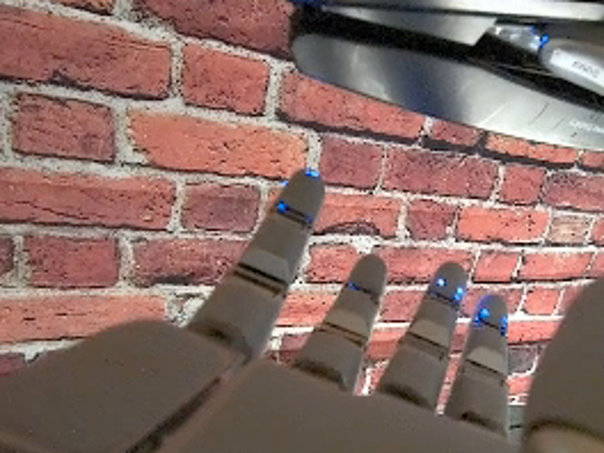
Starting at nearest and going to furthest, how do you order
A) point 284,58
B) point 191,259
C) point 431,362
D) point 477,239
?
point 431,362 → point 284,58 → point 191,259 → point 477,239

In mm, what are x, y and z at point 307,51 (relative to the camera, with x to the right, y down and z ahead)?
(4, -45, 154)

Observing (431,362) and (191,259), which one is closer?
(431,362)

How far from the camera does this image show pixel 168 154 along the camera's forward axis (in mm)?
614

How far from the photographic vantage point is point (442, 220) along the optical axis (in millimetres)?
736

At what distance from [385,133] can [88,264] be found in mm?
365

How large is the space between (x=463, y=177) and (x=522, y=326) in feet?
1.130

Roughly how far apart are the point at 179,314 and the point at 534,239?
21.64 inches

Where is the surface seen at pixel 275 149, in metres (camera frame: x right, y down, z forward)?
(-0.022, -0.081, 0.637)

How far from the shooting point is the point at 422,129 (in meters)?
0.668

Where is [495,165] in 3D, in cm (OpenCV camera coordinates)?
(28.6, -8.5, 71.9)

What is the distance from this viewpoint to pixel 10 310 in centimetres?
64.8

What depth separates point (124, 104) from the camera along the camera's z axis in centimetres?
58.5

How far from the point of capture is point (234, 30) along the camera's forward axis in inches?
22.70

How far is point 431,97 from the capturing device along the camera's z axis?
6.41 inches

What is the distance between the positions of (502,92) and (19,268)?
0.590 metres

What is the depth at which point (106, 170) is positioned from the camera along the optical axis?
60.9 centimetres

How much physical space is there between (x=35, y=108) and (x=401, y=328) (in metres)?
0.523

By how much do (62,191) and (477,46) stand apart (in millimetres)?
534

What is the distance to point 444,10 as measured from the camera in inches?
5.31

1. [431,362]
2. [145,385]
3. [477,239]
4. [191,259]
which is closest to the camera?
[145,385]
